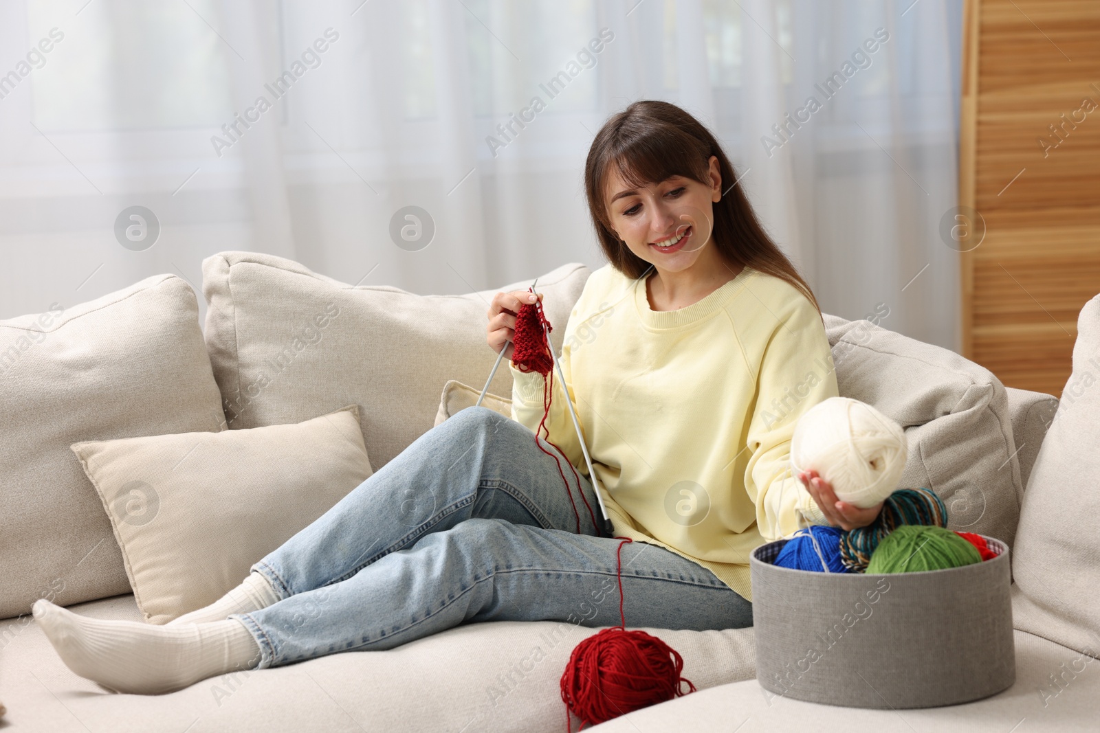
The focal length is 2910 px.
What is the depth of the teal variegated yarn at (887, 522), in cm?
308.7
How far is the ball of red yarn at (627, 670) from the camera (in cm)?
321.7
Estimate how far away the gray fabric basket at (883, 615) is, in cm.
303.2
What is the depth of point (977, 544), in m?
3.102
